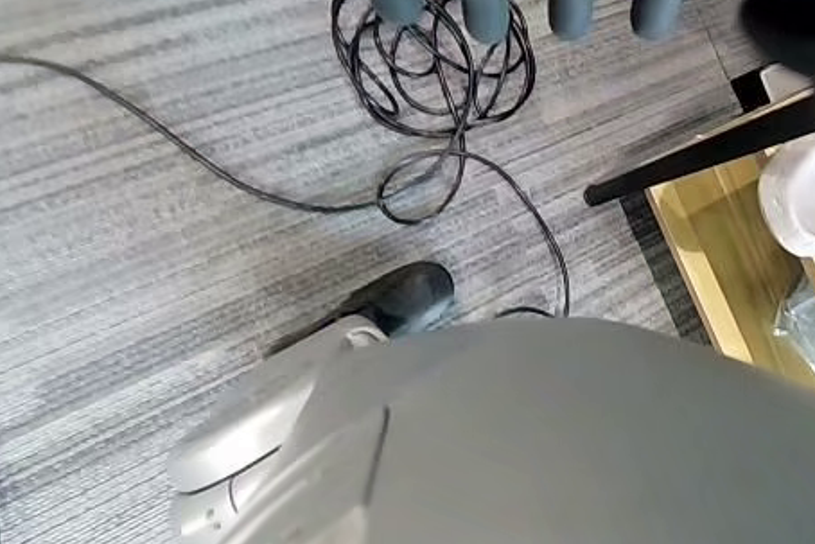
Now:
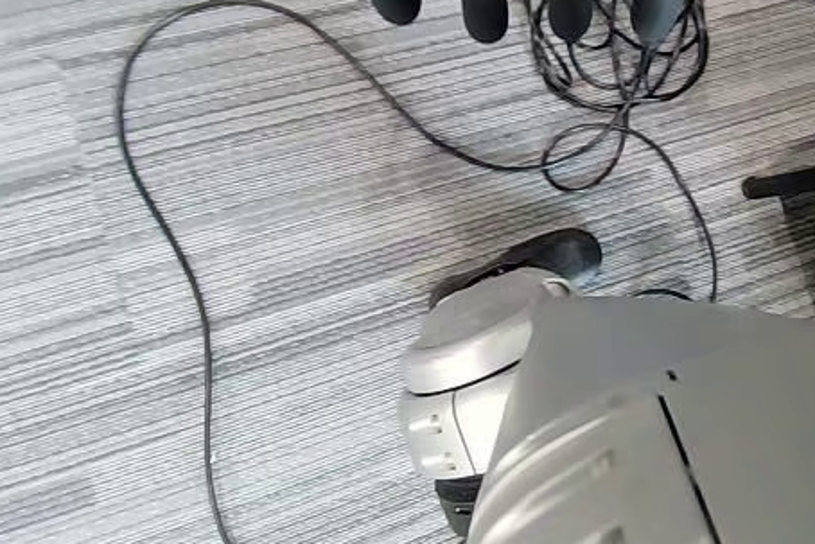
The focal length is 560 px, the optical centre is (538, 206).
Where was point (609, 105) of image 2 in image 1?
[443, 130]
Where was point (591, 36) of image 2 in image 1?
[416, 64]
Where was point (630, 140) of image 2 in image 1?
[470, 164]
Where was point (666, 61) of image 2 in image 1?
[495, 82]
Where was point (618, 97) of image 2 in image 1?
[451, 122]
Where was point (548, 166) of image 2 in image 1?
[385, 200]
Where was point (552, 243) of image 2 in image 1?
[396, 281]
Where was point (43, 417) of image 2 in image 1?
out of view
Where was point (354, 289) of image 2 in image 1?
[167, 370]
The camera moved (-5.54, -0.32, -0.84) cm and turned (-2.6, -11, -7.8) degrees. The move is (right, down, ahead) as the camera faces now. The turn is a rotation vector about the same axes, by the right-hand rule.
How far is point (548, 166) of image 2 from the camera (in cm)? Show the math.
In image 1: (385, 200)
Lens distortion: small
Without the rotation = (385, 200) rotated by (2.6, 11, 7.8) degrees = (499, 162)
Shift in x = 499 − 548 = -49 px
Pixels from centre = 499 − 538 = -39 px
Depth = (focal length × move right − pixels from centre × move ahead) ÷ shift = (560 × (-5.54) − (-39) × (-0.84)) ÷ (-49) = (-3102.4 − 32.76) ÷ (-49) = -3135.16 ÷ (-49) = 64.0 cm
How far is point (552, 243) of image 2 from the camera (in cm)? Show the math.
In image 1: (396, 281)
Lens distortion: small
Without the rotation = (396, 281) rotated by (2.6, 11, 7.8) degrees = (500, 241)
Shift in x = 500 − 552 = -52 px
Pixels from centre = 500 − 538 = -38 px
Depth = (focal length × move right − pixels from centre × move ahead) ÷ shift = (560 × (-5.54) − (-38) × (-0.84)) ÷ (-52) = (-3102.4 − 31.92) ÷ (-52) = -3134.32 ÷ (-52) = 60.3 cm
